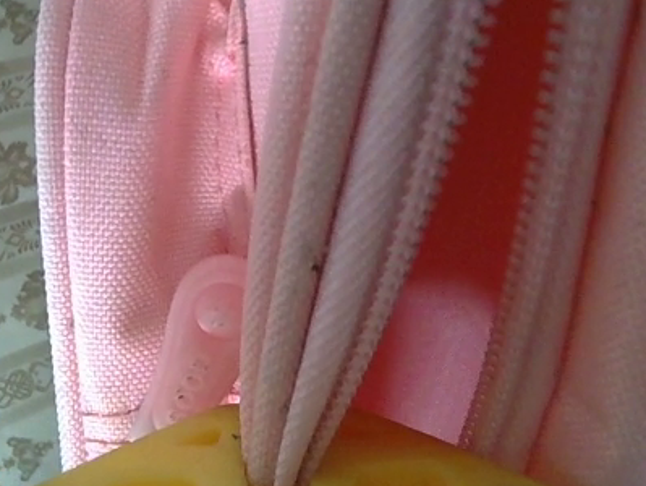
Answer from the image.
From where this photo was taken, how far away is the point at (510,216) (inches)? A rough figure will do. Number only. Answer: 3
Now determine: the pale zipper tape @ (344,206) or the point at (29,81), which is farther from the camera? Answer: point at (29,81)
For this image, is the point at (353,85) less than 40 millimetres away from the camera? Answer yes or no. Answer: no
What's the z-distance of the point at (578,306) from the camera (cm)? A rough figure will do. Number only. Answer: 9
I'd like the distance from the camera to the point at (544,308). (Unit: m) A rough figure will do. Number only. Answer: 0.09
